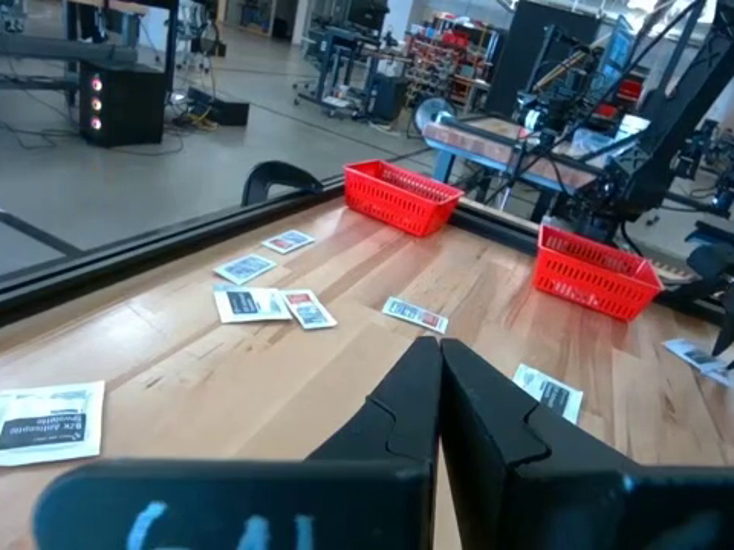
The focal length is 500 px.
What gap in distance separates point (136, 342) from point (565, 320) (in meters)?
0.420

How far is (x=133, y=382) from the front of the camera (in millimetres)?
313

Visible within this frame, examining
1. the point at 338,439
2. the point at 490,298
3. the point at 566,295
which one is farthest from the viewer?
the point at 566,295

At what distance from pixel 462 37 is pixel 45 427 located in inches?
153.10

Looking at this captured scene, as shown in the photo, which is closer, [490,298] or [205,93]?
[490,298]

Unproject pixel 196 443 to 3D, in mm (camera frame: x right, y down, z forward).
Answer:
(-94, 94, 281)

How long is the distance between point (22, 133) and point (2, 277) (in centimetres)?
301.9

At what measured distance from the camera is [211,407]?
1.012 feet

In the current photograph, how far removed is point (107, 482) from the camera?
0.034m

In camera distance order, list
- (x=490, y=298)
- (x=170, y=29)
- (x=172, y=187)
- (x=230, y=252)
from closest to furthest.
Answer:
(x=230, y=252) → (x=490, y=298) → (x=172, y=187) → (x=170, y=29)

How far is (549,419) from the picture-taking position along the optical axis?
0.067m

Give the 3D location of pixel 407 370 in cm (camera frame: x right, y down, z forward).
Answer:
(0.7, 1.7, 8.6)

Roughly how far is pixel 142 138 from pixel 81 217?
116.8 centimetres

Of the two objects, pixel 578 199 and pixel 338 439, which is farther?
pixel 578 199

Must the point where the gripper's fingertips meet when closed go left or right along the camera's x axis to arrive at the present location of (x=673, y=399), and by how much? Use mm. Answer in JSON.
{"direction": "right", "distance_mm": 265}

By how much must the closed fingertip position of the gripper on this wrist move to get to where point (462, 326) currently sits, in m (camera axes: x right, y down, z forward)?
(0.075, 0.029, 0.364)

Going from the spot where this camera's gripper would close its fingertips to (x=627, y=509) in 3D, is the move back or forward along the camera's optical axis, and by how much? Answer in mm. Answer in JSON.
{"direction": "back", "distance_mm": 73}

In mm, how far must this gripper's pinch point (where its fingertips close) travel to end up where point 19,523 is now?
221

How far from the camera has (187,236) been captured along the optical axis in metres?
0.476

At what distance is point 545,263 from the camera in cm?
57.2

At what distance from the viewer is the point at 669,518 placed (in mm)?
34

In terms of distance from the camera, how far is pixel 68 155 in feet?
8.792

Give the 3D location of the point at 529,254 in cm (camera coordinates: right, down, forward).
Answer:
(23.5, -2.9, 69.8)

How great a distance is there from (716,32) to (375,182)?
1.417 feet

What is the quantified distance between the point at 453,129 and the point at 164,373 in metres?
1.391

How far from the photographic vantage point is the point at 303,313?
0.429 m

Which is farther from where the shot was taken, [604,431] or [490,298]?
[490,298]
